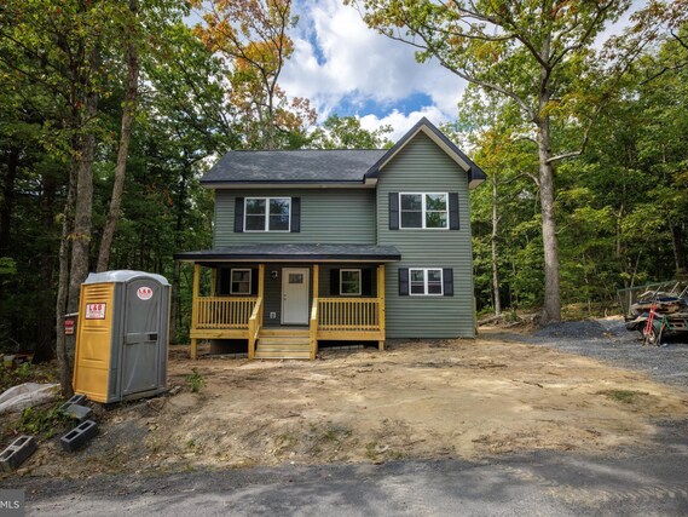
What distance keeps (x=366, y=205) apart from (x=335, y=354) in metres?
5.65

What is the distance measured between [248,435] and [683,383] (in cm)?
653

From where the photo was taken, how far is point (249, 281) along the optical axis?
12.3 metres

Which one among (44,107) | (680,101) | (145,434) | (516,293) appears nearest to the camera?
(145,434)

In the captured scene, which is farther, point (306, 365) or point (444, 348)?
point (444, 348)

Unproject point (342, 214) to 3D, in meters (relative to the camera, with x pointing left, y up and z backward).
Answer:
(0.07, 1.60, -12.98)

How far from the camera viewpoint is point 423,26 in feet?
48.4

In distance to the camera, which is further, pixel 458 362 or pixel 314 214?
pixel 314 214

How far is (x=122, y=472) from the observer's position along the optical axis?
11.3 ft

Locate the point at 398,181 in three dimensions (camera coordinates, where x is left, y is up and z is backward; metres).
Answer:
(-1.90, 2.74, -12.63)

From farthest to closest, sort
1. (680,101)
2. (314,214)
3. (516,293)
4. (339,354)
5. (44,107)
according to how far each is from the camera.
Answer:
(516,293) → (680,101) → (314,214) → (339,354) → (44,107)

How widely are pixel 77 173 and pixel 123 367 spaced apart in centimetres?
351

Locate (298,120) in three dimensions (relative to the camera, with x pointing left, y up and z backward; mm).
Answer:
(3231, 9568, -24406)

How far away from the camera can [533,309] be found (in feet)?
74.8

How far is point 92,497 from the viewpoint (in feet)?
9.70

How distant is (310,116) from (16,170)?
1731 cm

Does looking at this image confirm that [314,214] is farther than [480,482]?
Yes

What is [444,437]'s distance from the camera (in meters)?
3.90

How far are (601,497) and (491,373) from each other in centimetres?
444

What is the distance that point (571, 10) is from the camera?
41.0 feet

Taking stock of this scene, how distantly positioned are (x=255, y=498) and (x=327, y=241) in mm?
10352

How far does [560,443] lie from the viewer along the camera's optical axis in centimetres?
363

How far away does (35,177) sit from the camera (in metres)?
12.1
